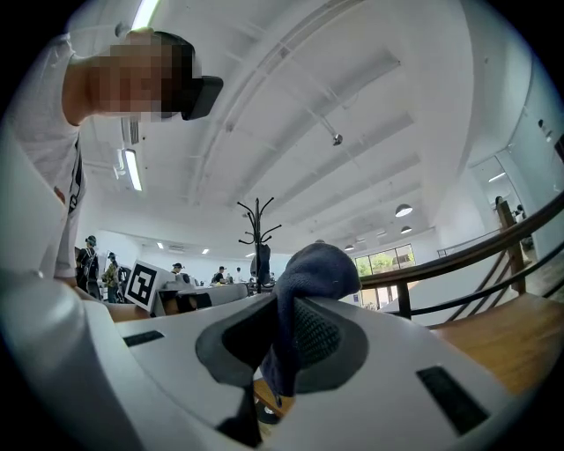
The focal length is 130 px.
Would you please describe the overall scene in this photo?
This is a fisheye view of a bright indoor space with a white ceiling, hanging lamps and strip lights. A person wearing a dark cap leans in at the upper left, and several other people are in the background. A black coat stand and a curved wooden railing can also be seen.

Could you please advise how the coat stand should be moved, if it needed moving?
Hold its pole and keep it upright.

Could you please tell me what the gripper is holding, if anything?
A dark blue cloth.

Estimate the real-world distance between the point at (365, 168) and the coat stand @ (257, 220).
Just about 433.3 cm.

Determine whether the point at (365, 168) or the point at (232, 205) is closer to the camera.
The point at (365, 168) is nearer.

What depth would a depth sensor at the camera report for the point at (307, 319)?
Looks like 8.5 cm.

Is the dark blue cloth @ (319, 264) or the coat stand @ (257, 220) the nearer one?
Going with the dark blue cloth.

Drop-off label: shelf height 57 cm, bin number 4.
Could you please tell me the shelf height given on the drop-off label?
57 cm

